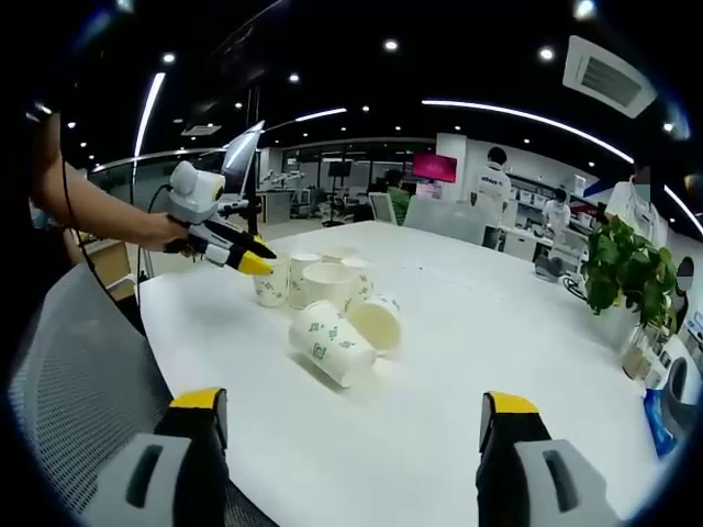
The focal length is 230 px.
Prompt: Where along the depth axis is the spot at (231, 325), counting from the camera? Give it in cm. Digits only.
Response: 32.5

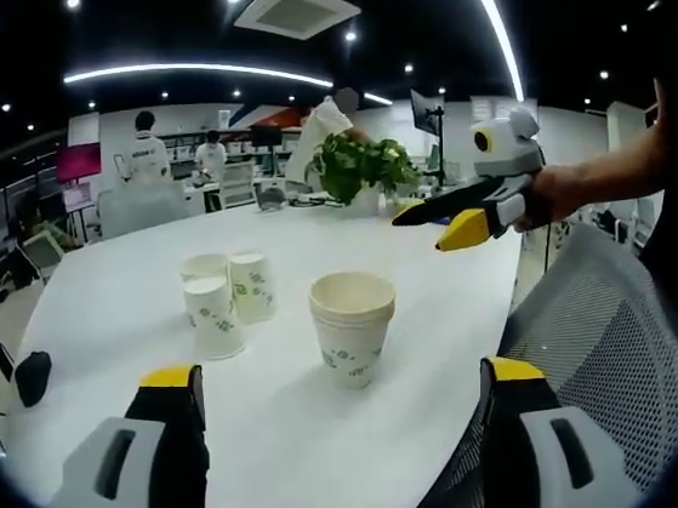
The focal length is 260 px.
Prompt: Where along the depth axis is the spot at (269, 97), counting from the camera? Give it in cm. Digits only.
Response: 515.9

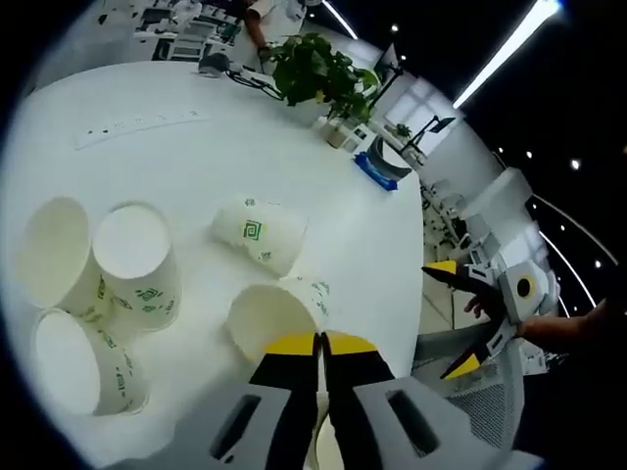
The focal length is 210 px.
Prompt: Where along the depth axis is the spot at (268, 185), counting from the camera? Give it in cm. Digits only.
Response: 32.0

